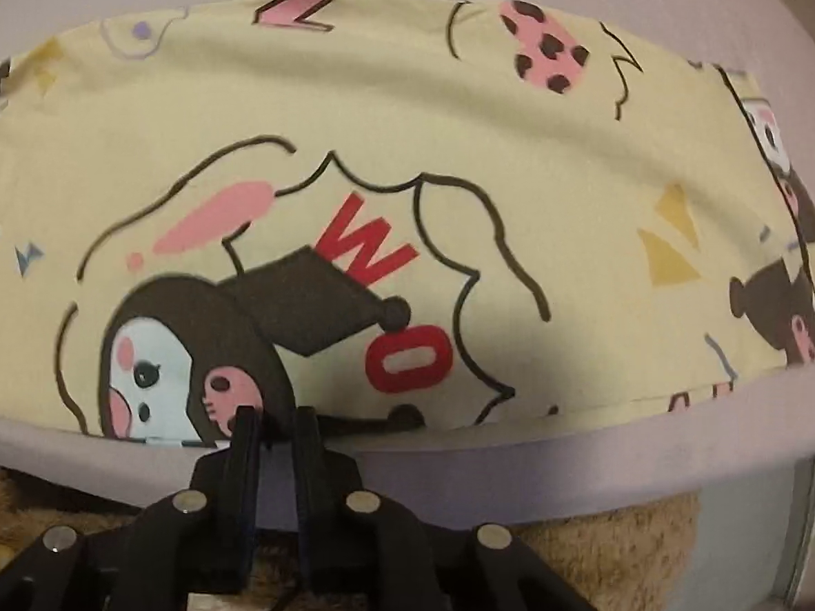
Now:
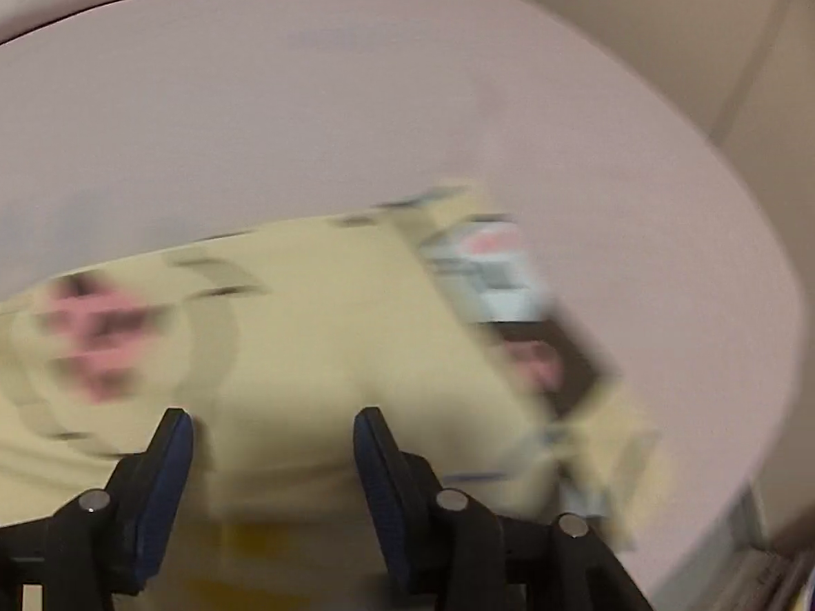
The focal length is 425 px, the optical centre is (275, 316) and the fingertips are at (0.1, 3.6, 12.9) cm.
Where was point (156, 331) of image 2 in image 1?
[593, 67]
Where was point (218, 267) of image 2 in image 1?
[628, 49]
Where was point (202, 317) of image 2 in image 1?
[628, 74]
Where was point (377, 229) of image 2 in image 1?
[710, 78]
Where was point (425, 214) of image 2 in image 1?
[732, 83]
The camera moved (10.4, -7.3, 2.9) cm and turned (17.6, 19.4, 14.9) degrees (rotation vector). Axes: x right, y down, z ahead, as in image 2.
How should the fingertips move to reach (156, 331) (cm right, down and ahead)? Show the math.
Same point in image 1: (593, 67)
Lens distortion: too large to triangulate
Estimated depth ≈ 13.6 cm
Right of the camera = (x - centre x) · depth / focal length = (156 - 275) · 13.6 / 425 = -3.8 cm
Down from the camera = (y - centre y) · depth / focal length = (331 - 316) · 13.6 / 425 = 0.5 cm
Offset = (right, down, depth) - fingertips = (-3.8, 0.5, 13.6) - (0.1, 3.6, 12.9) = (-3.9, -3.1, 0.7) cm
If I closed now, would that point be between the fingertips? no
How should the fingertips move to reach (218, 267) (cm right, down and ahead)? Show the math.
Same point in image 1: (628, 49)
Lens distortion: too large to triangulate
Estimated depth ≈ 14.8 cm
Right of the camera = (x - centre x) · depth / focal length = (218 - 275) · 14.8 / 425 = -2.0 cm
Down from the camera = (y - centre y) · depth / focal length = (267 - 316) · 14.8 / 425 = -1.7 cm
Offset = (right, down, depth) - fingertips = (-2.0, -1.7, 14.8) - (0.1, 3.6, 12.9) = (-2.1, -5.3, 1.9) cm
If I closed now, would that point be between the fingertips? no
